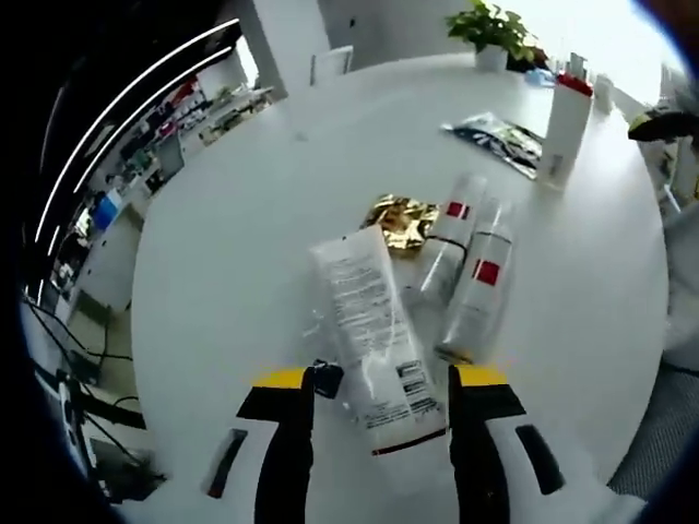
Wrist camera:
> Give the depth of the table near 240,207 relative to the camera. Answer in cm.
27.4 centimetres.
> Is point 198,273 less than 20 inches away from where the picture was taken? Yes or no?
Yes.
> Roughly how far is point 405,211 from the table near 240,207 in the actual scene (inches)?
8.9 inches.
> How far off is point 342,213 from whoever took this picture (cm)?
21.9 centimetres.
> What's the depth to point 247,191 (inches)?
11.7 inches.
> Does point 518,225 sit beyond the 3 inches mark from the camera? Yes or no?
Yes.
